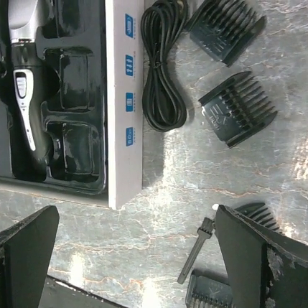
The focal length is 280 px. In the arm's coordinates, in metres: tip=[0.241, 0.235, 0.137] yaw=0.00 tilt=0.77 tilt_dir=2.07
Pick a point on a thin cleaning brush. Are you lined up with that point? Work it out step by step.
Thin cleaning brush: pixel (193, 250)
Spot straight below the gripper: (193, 170)
Offset right in the picture ≈ 0.003 m
Offset up in the picture ≈ -0.079 m
Picture right, in the arm's axes = (cos(yaw), sin(yaw)) = (cos(0.00), sin(0.00)) = (1.000, 0.000)
Picture up, in the arm's axes = (-sin(yaw), cos(yaw)) = (0.000, 1.000)
Move = offset right × picture right + offset up × picture up = 0.003 × (1.000, 0.000) + (-0.079) × (0.000, 1.000) = (0.003, -0.079) m
Goal = tip + move = (0.241, 0.235) + (0.003, -0.079) = (0.244, 0.156) m
Length of the move = √(0.003² + (-0.079)²) = 0.079 m
Lined up (within 0.02 m)? 0.079 ≥ 0.02, so no
